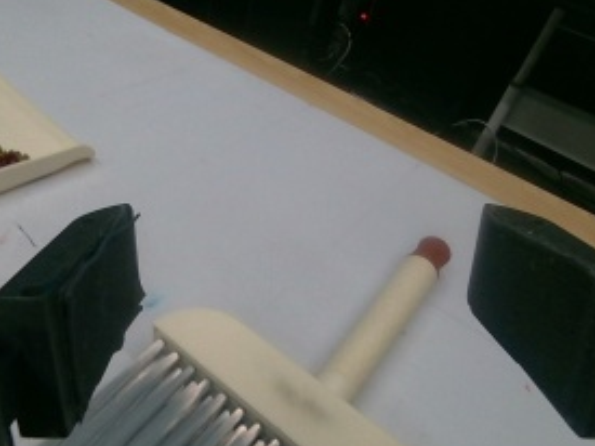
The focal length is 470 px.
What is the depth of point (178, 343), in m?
0.211
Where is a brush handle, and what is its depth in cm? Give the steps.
Location: (362, 349)
Edges: (373, 306), (403, 328)
Apparent size = √((403 - 373)² + (328 - 306)²) = 37 px
Actual size ≈ 2.0 cm
Depth = focal length · actual size / apparent size = 470 · 2.0 / 37 = 25.4 cm
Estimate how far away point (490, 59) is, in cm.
155.2
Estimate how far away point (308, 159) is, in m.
0.385
